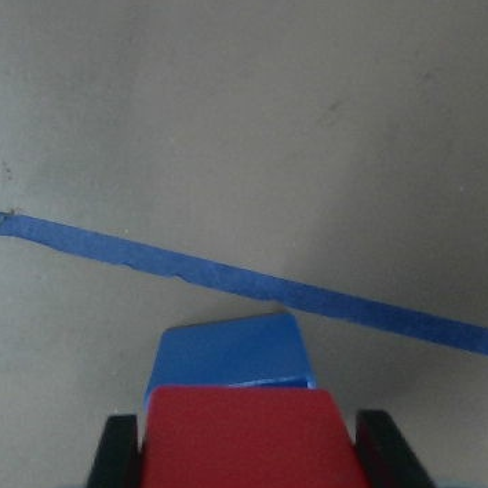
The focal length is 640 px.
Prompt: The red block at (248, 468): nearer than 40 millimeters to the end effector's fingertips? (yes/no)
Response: yes

